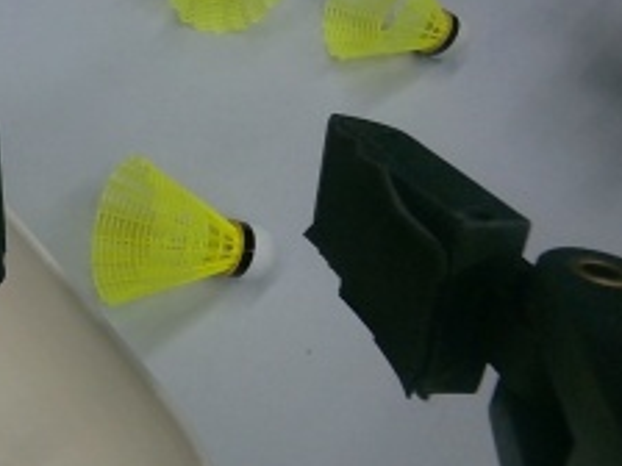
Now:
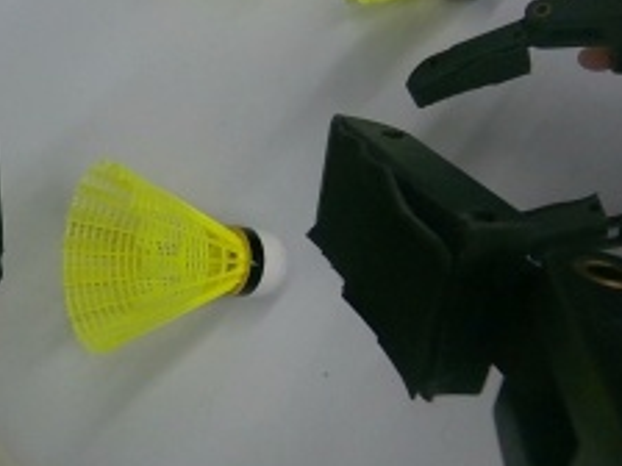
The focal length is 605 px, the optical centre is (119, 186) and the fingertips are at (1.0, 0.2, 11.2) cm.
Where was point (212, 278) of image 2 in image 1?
[210, 259]
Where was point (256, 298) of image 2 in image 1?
[248, 280]
